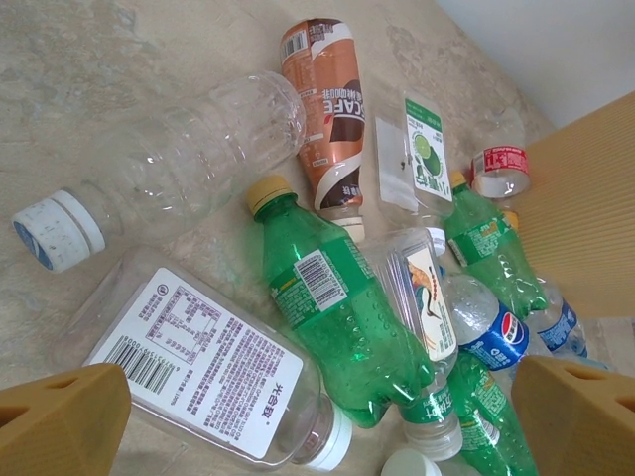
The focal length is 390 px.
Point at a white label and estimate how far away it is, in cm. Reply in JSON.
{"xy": [196, 364], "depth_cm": 18.0}
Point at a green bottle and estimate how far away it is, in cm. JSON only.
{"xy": [331, 299], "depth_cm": 21.2}
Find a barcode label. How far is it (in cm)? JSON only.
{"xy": [314, 270], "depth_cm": 21.6}
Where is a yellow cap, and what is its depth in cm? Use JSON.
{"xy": [270, 187], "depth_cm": 24.9}
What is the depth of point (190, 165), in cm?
18.3
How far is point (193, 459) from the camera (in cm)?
20.4
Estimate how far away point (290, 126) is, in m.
0.235
